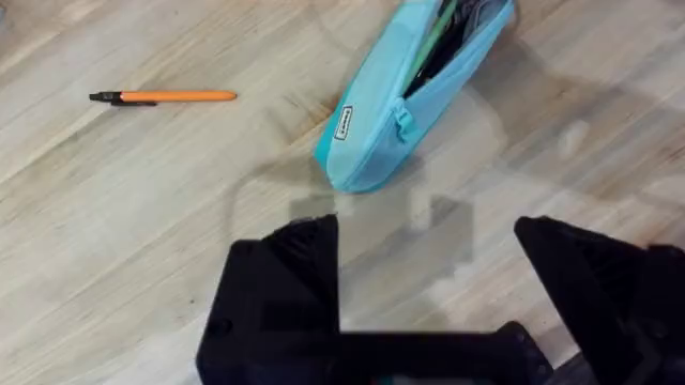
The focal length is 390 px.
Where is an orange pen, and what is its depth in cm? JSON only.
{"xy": [166, 96], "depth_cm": 39.5}
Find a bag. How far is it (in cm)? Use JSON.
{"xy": [412, 91], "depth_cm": 33.6}
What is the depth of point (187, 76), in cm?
40.2
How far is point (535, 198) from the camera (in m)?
0.414
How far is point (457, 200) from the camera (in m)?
0.412
